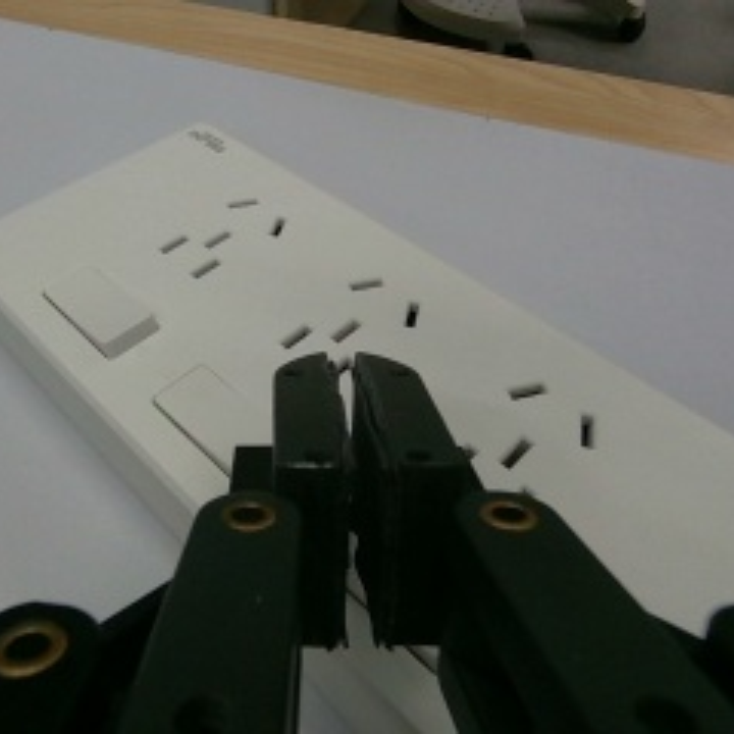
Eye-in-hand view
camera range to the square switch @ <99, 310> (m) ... 0.149
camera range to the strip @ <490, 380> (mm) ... 136
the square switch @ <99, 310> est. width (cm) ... 1.4
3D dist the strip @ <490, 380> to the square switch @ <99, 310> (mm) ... 86
